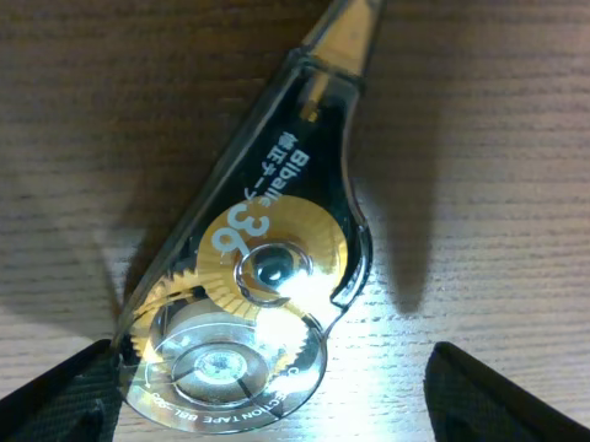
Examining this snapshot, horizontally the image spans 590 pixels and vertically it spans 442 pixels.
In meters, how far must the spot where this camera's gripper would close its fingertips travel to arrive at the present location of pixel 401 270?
0.038

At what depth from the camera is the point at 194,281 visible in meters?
0.076

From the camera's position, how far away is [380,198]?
0.085m

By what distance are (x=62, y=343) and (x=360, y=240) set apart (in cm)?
7.8

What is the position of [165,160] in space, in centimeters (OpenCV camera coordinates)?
(-2.5, -1.2, 7.5)

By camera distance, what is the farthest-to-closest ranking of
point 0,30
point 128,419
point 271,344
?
point 128,419
point 271,344
point 0,30

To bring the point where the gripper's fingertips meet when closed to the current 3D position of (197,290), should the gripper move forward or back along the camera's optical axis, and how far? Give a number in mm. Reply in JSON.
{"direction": "back", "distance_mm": 18}

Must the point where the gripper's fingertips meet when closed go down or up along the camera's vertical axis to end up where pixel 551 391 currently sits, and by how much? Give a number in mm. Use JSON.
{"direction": "down", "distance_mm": 21}

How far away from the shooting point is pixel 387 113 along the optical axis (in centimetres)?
7.6

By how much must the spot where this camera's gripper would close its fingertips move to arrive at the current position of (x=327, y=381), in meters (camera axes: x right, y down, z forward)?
(0.016, 0.012, 0.020)

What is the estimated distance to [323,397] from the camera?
11.9 centimetres

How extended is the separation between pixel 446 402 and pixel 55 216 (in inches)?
3.55

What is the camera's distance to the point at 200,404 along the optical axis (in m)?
0.090

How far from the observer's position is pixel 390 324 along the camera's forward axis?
0.348 feet

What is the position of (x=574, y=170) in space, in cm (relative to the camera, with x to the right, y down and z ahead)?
(6.0, -1.1, 8.8)

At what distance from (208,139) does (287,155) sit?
0.058 feet

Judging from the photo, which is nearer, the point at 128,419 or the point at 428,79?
the point at 428,79

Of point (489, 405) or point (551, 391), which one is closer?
point (489, 405)

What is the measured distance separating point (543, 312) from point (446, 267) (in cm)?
3.6

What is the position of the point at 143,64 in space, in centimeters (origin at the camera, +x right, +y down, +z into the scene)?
(-2.6, -2.7, 6.6)

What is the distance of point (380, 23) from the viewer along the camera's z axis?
0.221 feet

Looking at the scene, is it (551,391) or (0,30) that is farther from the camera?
(551,391)

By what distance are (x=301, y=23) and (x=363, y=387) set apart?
0.099 meters

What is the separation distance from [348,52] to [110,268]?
0.216 feet

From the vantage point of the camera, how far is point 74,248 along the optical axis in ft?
0.271

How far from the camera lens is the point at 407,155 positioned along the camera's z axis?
0.266ft

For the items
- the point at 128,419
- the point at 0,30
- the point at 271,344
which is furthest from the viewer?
the point at 128,419
